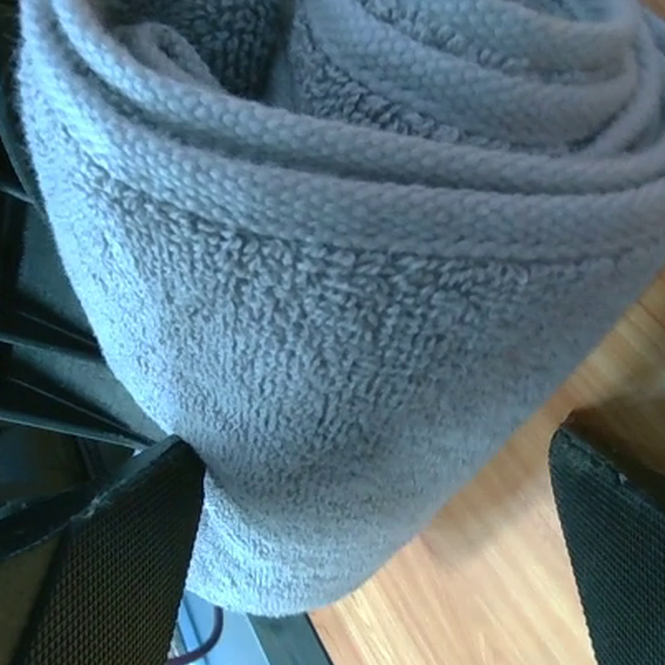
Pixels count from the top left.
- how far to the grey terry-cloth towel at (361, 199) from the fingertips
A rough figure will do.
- 8 centimeters
